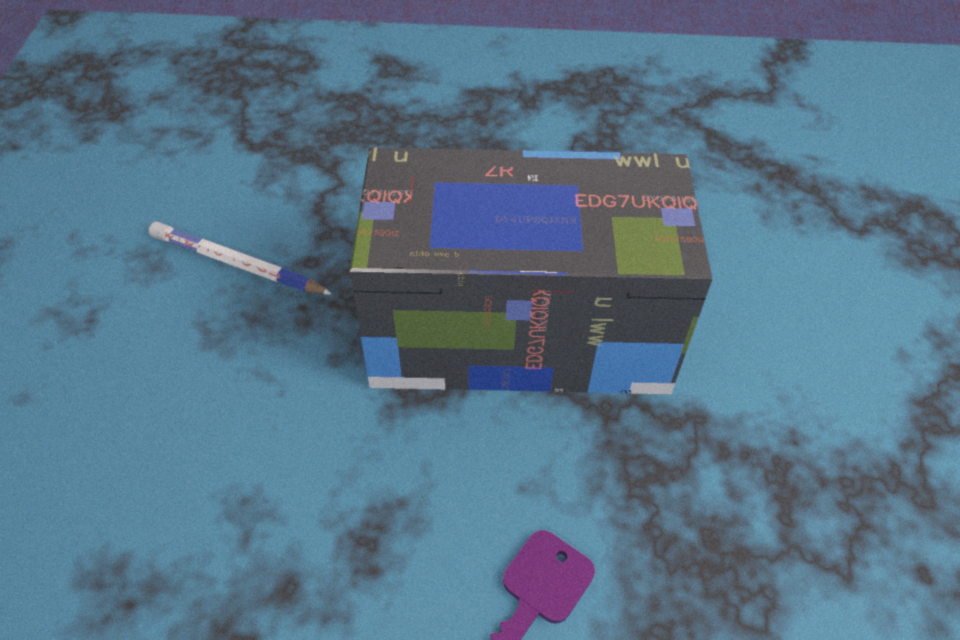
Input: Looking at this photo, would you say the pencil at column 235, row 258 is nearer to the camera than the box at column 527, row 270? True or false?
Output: False
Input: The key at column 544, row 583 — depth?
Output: The depth is 272 millimeters.
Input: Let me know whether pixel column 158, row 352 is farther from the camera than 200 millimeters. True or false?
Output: True
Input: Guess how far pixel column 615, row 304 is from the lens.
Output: Somewhere near 279 millimeters.
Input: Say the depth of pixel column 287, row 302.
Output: 350 millimeters or so.
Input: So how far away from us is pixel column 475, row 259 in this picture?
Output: Estimated at 270 millimeters.
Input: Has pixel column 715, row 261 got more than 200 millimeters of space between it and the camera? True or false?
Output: True
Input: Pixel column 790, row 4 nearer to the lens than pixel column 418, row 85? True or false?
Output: False
